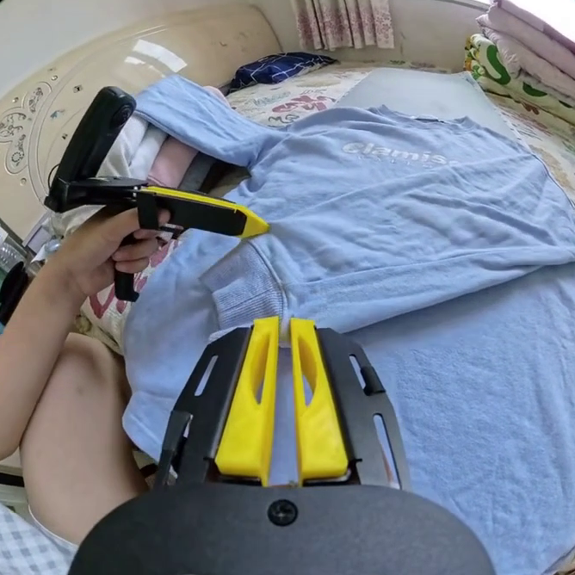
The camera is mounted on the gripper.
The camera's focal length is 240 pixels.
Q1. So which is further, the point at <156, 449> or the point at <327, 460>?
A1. The more distant is the point at <156, 449>.

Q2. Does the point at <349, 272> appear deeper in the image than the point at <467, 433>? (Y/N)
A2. Y

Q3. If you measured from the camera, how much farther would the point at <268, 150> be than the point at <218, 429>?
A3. The point at <268, 150> is 42.2 cm farther back.

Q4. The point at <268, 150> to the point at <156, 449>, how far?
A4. approx 55.3 cm

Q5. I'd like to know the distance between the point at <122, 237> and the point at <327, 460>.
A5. It's about 22.5 cm.

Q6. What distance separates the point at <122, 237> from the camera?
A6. Roughly 18.6 cm from the viewpoint.

